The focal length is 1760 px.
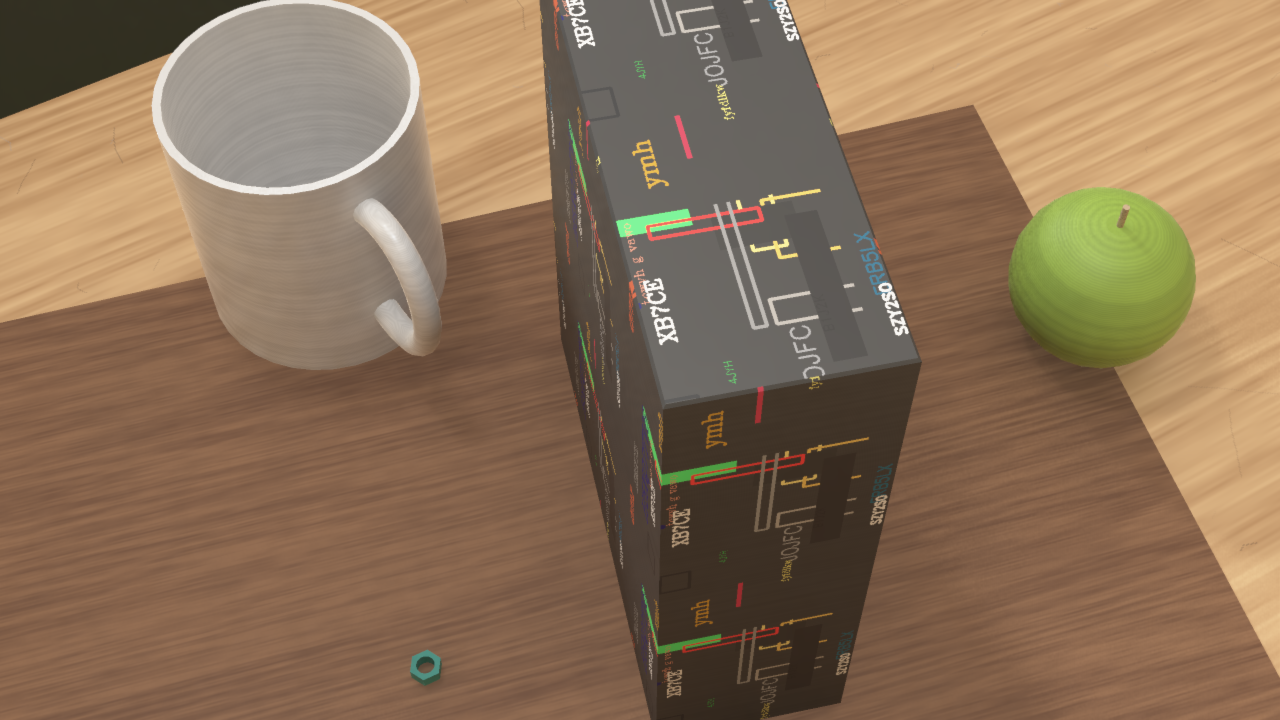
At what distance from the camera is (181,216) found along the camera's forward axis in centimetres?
70.6

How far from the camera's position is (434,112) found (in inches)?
29.03

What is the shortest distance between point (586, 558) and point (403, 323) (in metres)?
0.109

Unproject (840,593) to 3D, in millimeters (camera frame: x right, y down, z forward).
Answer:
(59, 68, 515)

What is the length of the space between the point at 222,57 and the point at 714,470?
0.291m

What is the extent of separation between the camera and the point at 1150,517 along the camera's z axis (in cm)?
62.6

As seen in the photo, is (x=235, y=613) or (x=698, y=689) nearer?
(x=698, y=689)

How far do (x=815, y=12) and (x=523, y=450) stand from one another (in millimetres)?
256

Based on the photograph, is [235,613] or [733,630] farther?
[235,613]

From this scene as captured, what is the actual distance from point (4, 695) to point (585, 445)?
0.710 ft

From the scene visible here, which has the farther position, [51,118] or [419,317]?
[51,118]

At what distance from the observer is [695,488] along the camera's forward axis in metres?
0.444

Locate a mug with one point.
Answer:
(296, 128)

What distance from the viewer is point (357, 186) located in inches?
23.09

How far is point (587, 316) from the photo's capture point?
0.550 meters

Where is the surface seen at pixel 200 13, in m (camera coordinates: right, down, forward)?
(-0.244, -0.193, 0.975)

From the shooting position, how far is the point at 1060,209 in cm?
63.4

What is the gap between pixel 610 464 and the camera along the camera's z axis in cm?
56.2
